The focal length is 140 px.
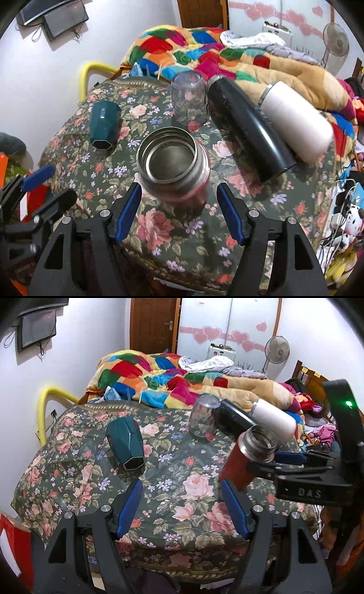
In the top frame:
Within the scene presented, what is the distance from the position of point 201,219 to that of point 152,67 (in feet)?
1.959

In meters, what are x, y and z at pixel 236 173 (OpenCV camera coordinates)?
(0.091, 0.035, 0.202)

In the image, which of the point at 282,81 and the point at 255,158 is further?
the point at 282,81

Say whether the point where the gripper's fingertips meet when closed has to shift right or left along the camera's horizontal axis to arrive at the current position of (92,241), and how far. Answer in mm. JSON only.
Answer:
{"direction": "left", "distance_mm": 43}

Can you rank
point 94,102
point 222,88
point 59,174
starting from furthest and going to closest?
point 94,102, point 59,174, point 222,88

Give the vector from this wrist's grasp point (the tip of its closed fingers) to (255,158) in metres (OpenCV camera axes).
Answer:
(0.102, -0.026, 0.036)

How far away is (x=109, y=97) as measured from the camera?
0.556 m

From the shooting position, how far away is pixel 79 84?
3.195 feet

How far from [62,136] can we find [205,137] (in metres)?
0.508

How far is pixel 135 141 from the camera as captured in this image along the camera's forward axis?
0.272m

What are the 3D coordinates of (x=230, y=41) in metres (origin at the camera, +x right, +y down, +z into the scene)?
(0.329, -0.679, 0.639)

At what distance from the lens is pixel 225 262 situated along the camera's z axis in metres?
0.141

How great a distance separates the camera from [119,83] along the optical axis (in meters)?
0.609

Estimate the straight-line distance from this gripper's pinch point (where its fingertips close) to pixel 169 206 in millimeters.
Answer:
86

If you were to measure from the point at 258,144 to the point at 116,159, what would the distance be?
0.251 m

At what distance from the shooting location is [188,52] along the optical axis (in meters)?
0.641

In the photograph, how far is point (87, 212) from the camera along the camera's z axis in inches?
8.60

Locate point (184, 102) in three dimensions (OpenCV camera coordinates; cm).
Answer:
(1.2, -7.9, 22.2)

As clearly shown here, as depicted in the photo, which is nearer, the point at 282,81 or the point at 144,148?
the point at 144,148

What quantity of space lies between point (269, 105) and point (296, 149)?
0.279 ft

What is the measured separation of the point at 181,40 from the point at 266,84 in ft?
1.803

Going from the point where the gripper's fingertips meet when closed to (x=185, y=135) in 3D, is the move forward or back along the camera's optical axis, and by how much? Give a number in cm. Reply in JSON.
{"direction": "back", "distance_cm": 1.8}

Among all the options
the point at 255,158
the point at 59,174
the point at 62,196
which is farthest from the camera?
the point at 59,174

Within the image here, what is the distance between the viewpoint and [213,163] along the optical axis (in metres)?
0.218

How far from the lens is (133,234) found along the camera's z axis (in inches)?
7.34

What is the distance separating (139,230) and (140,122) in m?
0.217

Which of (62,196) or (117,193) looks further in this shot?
(117,193)
